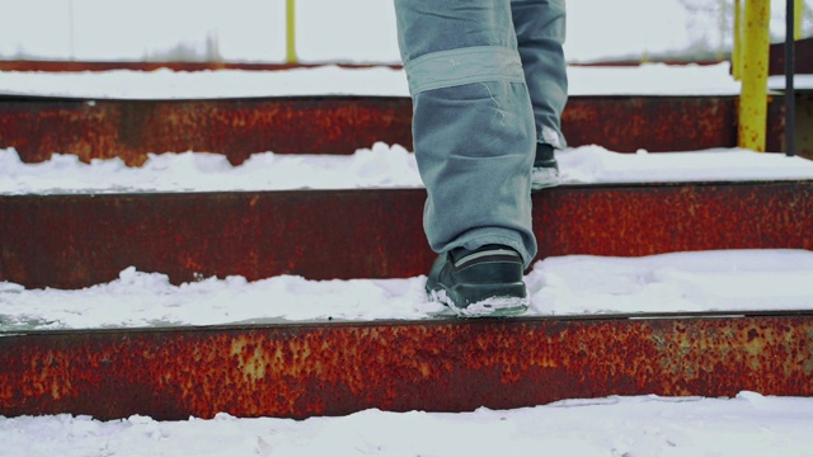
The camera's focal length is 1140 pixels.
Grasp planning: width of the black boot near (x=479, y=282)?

about 11.2 cm

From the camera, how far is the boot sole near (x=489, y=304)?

about 181.8 cm

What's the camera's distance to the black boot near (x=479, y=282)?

about 181.0 cm

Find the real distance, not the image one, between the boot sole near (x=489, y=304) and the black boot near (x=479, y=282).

about 4.0 cm

